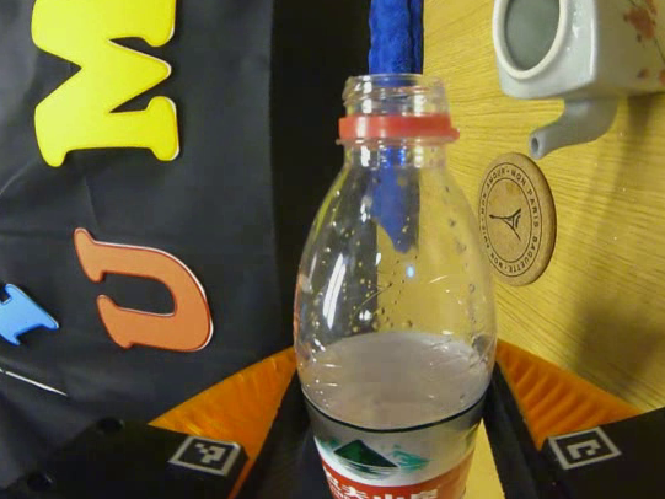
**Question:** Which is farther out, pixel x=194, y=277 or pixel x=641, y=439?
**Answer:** pixel x=194, y=277

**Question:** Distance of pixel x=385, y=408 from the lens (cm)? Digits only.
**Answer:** 10.6

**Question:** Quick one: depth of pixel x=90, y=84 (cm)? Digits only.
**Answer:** 53.9

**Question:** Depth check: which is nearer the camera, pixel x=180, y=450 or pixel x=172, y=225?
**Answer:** pixel x=180, y=450

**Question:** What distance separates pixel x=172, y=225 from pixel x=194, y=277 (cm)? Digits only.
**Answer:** 11.2

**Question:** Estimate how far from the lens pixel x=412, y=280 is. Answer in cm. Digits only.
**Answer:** 10.0

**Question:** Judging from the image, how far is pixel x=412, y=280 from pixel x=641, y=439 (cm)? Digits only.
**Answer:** 7.7

